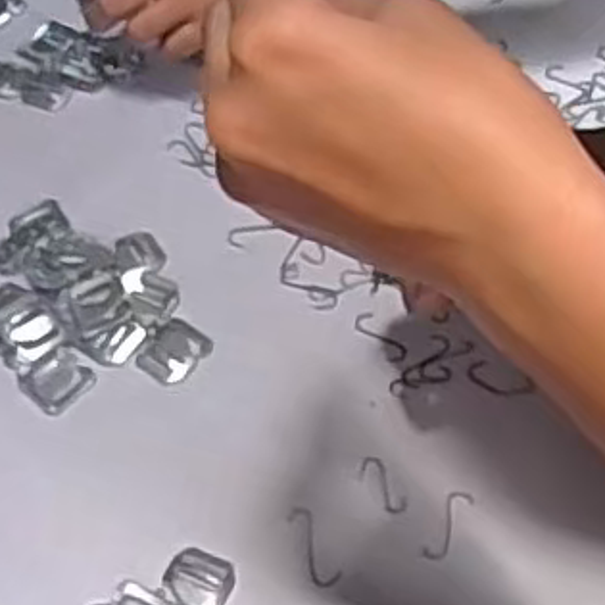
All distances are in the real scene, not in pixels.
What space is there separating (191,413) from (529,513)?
17.1 centimetres

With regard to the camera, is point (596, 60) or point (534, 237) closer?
point (534, 237)

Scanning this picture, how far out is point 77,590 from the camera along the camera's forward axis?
1.708 ft

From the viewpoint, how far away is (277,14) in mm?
255

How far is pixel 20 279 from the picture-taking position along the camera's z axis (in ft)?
2.053

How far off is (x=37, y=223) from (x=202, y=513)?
0.683 ft

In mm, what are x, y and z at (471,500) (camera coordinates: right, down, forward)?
(79, 92, 542)

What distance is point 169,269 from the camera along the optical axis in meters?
0.630

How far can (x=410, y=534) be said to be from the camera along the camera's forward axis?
0.533 meters

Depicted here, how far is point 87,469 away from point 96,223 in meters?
0.156

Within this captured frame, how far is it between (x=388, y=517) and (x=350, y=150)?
0.311 m

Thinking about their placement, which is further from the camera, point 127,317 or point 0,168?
point 0,168

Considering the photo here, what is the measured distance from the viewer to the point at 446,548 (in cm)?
53.0

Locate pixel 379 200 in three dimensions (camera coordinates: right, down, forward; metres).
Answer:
(0.018, -0.024, 0.266)

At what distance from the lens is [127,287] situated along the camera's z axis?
619mm

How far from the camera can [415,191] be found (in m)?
0.263

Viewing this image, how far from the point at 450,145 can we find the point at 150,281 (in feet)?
1.270

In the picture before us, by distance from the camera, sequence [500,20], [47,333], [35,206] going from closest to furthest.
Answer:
[47,333] → [35,206] → [500,20]

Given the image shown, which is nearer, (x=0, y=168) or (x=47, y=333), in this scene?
(x=47, y=333)

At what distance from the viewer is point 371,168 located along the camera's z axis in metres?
0.262

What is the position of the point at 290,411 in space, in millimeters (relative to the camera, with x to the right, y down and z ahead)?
(-6, 54, 574)

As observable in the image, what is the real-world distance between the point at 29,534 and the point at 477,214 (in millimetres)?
350

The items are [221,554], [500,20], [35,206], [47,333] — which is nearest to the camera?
[221,554]
